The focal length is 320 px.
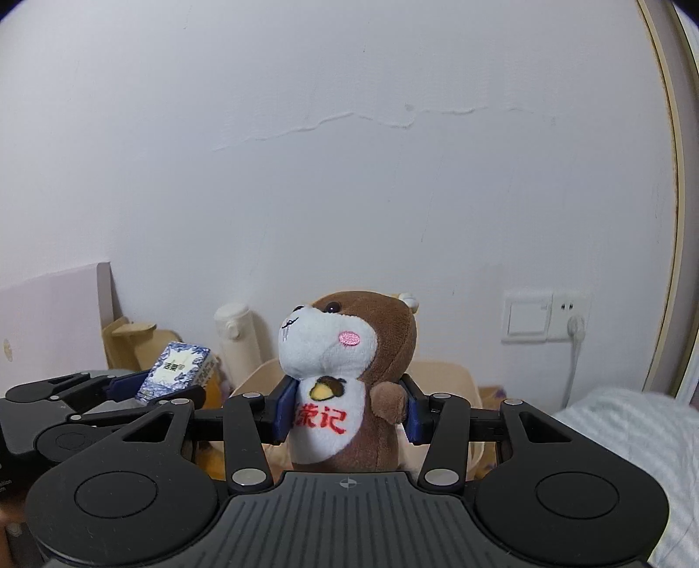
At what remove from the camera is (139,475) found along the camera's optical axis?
0.165 ft

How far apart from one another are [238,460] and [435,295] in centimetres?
47.6

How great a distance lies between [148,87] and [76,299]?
501 millimetres

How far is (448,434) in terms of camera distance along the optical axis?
75 mm

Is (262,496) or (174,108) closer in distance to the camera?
(262,496)

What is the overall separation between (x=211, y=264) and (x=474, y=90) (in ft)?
1.730

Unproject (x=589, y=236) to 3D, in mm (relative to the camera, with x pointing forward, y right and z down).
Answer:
(425, 404, -117)

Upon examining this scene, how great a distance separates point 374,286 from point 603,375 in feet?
1.662

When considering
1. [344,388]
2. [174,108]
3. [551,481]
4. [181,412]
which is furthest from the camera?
[174,108]

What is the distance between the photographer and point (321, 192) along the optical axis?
478 mm

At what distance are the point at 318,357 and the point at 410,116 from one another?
43.1 cm

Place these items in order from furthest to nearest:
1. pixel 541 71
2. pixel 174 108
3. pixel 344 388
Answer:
pixel 174 108 > pixel 541 71 > pixel 344 388

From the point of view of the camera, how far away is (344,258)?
0.510 meters

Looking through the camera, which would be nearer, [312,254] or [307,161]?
[307,161]

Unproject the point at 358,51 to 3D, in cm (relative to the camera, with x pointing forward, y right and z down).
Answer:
(38.5, 1.7, -38.7)

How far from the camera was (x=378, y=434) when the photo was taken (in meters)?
0.115

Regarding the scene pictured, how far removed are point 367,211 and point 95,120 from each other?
65.2 centimetres

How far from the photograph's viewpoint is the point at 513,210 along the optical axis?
1.440 ft

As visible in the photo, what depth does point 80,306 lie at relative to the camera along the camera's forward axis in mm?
575

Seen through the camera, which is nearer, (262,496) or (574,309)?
(262,496)

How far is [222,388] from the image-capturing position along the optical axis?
601 mm

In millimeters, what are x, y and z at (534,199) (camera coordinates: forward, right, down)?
(426, 290, -165)

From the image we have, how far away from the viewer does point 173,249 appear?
0.553 meters
